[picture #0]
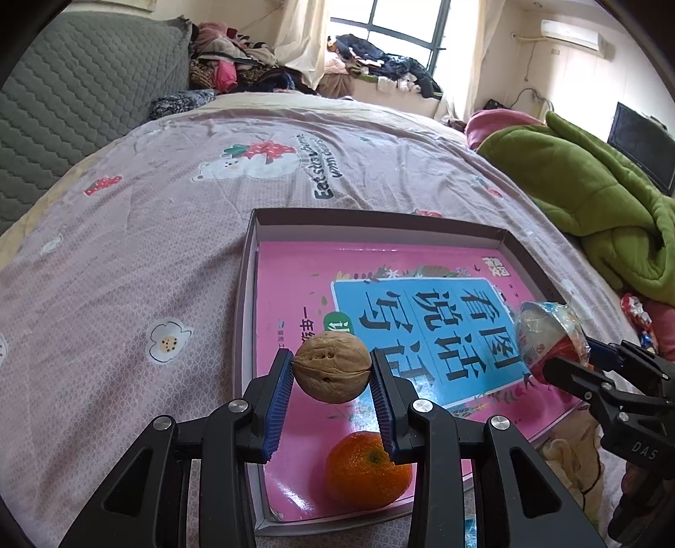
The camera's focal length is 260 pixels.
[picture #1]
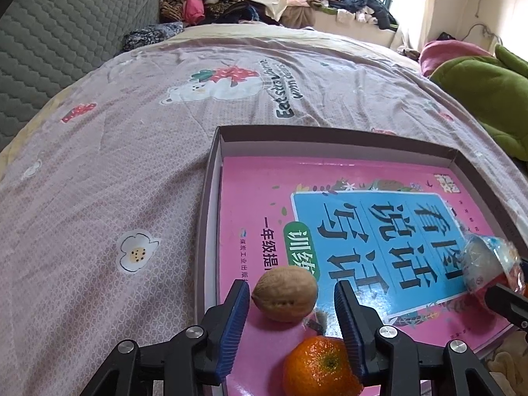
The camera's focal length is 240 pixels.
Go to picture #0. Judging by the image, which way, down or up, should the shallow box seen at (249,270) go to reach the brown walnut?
Down
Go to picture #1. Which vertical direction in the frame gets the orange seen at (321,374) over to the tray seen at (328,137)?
Up
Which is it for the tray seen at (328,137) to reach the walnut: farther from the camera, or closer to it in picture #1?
Closer
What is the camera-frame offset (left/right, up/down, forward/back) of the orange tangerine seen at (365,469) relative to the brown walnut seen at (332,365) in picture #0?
Right: 0.014 metres / down: 0.044 metres / back: 0.013 metres
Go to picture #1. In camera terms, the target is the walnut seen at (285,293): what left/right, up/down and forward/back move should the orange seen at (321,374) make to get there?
Left: 0.016 metres / up: 0.031 metres / forward: 0.026 metres
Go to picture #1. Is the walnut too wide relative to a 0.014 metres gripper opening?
Yes
